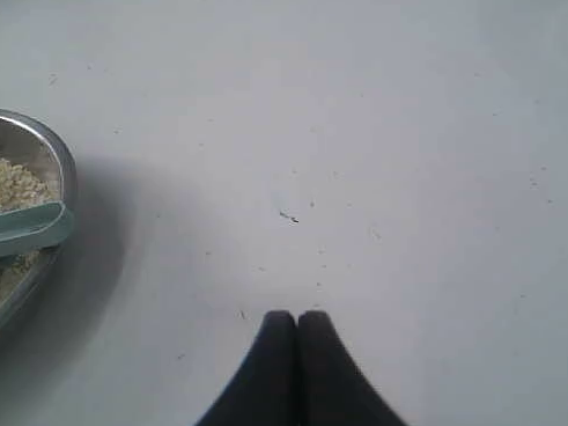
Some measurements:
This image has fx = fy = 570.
Please tell me the depth of the point at (293,350) as seen from the camera. Spell it out.

four inches

How far off is the point at (386,176) from the point at (108,419)? Spell it out.

eight inches

I'd like to know which is nearer the camera: the point at (535,59) or the point at (108,419).

the point at (108,419)

Depth-wise, the point at (327,93) or the point at (517,199): which comes first?

the point at (517,199)

